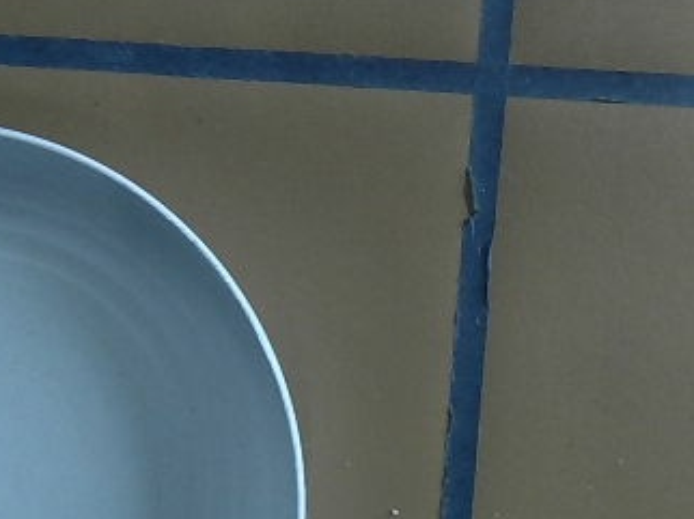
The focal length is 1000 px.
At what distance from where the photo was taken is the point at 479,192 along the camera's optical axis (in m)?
0.325

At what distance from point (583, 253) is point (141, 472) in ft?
0.524

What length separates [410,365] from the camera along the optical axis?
12.81 inches

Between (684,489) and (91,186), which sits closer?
(91,186)

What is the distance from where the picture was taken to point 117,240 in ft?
1.025

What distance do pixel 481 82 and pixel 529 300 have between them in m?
0.072

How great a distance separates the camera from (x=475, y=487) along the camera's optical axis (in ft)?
1.068

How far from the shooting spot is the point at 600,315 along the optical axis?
1.067 feet

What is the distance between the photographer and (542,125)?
12.78 inches

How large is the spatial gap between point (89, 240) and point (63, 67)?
5.9 cm

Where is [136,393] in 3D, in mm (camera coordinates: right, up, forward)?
(-69, -44, 321)

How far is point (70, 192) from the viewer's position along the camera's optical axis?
30.8cm

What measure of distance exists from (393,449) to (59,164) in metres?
0.140

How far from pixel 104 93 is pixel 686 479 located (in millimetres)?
226

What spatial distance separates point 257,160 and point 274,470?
0.100 meters

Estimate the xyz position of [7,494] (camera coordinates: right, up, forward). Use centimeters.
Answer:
(-11.2, -7.8, 32.2)

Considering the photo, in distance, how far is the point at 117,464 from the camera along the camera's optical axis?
1.055 ft

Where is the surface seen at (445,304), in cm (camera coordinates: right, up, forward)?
(3.2, -1.5, 32.5)

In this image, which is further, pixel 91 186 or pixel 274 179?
pixel 274 179

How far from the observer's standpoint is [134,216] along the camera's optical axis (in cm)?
30.6
